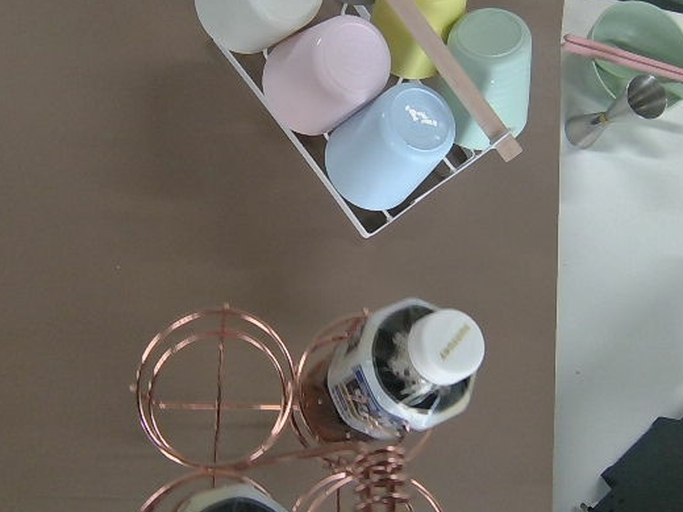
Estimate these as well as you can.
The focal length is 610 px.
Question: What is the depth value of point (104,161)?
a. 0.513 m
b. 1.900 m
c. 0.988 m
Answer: a

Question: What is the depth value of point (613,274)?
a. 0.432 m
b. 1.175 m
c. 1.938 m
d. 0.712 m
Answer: d

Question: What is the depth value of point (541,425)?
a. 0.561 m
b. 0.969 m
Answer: a

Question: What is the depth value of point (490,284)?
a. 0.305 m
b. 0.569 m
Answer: b

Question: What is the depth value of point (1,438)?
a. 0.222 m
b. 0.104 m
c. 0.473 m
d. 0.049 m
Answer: c

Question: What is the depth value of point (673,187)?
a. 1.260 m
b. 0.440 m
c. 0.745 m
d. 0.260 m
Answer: c

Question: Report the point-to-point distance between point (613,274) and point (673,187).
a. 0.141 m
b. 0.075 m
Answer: a

